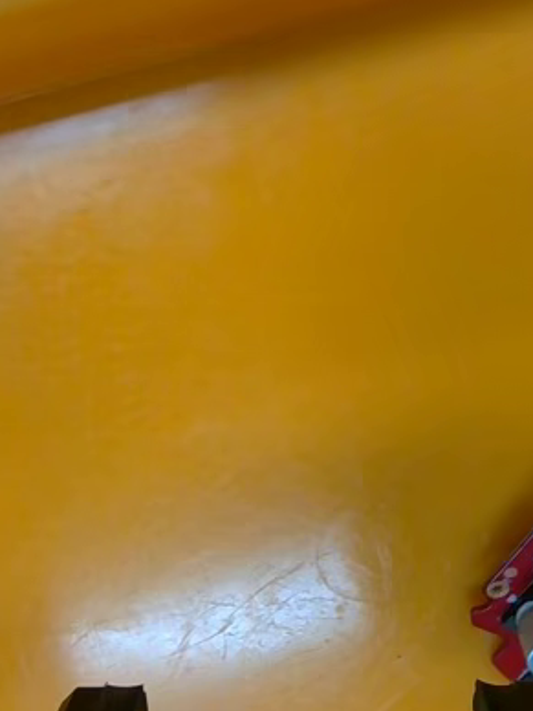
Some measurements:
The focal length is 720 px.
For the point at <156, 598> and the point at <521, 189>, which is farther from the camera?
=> The point at <156, 598> is farther.
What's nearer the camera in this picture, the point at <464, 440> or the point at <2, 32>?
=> It looks like the point at <2, 32> is nearer.
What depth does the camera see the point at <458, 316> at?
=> Its depth is about 6.8 in.
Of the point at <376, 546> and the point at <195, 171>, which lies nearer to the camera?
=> The point at <195, 171> is closest.
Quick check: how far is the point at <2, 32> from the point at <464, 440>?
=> I get 5.4 in.
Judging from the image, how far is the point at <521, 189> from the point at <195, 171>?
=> Estimated: 2.9 in.
